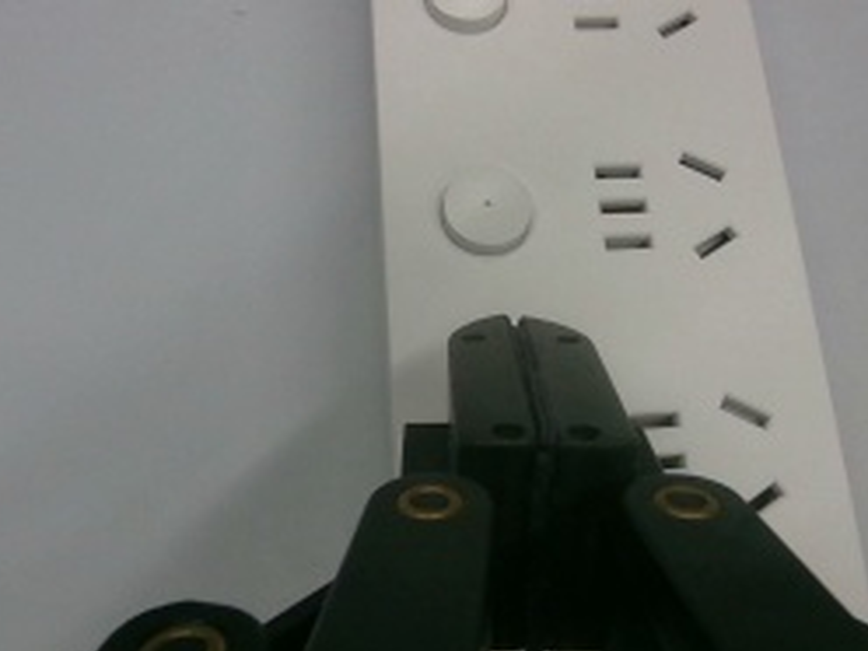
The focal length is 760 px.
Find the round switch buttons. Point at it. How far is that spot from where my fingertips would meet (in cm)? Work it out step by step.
Where the fingertips would meet: at (530, 433), depth ≈ 11.2 cm
Round switch buttons: at (488, 211), depth ≈ 12.0 cm
Forward = object depth - fingertip depth = 12.0 - 11.2 = 0.8 cm
Right of the fingertips ≈ -0.6 cm
Down from the fingertips ≈ -3.5 cm
Straight-line distance = √(forward² + right² + down²) = √(0.8² + (-0.6)² + (-3.5)²) = 3.6 cm
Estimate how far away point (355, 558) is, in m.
0.067
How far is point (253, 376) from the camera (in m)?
0.144
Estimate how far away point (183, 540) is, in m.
0.136
